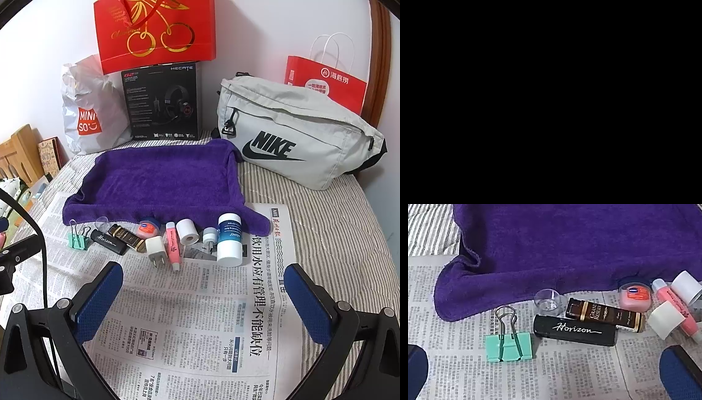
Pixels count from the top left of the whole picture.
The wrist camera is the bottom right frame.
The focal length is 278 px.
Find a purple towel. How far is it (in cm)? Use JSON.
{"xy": [575, 221], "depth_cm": 37.7}
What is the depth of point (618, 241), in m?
0.350
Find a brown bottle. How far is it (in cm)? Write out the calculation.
Pixel: (605, 314)
Edges: (566, 307), (643, 323)
Apparent size = √((643 − 566)² + (323 − 307)²) = 79 px
Real size ≈ 8.1 cm
Distance = focal length × real size ÷ apparent size = 278 × 8.1 ÷ 79 = 28.5 cm
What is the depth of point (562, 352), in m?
0.256
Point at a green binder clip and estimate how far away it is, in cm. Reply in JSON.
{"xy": [508, 346], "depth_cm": 24.5}
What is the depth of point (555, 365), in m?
0.245
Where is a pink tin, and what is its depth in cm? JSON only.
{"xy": [634, 296], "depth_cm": 27.6}
